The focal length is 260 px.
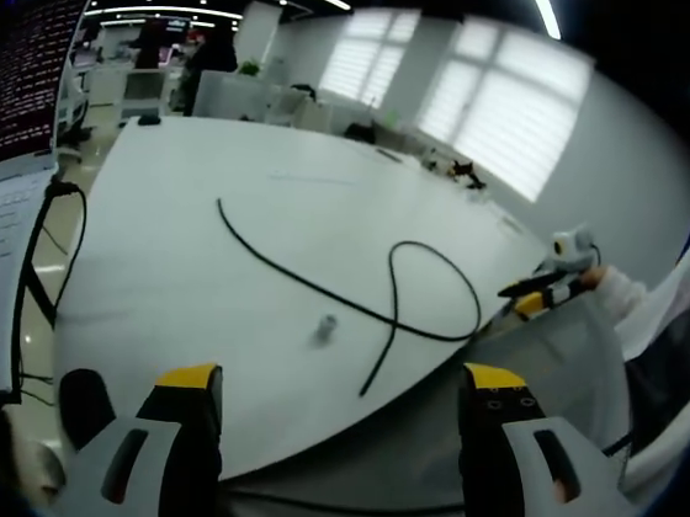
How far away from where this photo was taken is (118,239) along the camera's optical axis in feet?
0.93

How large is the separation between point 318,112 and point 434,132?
1.37 m

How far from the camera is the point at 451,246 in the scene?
0.73 meters

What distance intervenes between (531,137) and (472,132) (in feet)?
2.02

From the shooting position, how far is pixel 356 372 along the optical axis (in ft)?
0.98

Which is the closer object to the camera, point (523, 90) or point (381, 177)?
point (381, 177)

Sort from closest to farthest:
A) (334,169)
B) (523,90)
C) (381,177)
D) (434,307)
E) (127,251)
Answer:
(127,251) < (434,307) < (334,169) < (381,177) < (523,90)

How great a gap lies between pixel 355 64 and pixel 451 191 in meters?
2.83

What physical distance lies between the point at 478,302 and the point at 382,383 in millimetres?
350

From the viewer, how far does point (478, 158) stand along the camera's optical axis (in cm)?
216.3

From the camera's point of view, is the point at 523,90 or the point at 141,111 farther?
the point at 523,90

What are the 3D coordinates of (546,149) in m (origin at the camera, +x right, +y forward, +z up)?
(1.792, 1.645, 0.948)

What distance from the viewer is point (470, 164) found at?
1751mm

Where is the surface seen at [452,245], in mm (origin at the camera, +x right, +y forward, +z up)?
(324, 737, 38)

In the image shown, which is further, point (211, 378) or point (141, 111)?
point (141, 111)

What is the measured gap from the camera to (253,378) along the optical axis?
24.2 cm

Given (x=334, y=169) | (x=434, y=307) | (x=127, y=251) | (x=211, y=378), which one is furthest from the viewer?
(x=334, y=169)

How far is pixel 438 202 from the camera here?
1.06 metres

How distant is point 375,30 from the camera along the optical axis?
8.342ft

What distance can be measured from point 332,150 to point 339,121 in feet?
3.74

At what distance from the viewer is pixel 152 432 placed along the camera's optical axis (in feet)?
0.16

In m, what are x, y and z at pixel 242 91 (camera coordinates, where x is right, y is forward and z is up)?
(-0.572, 1.161, 0.934)
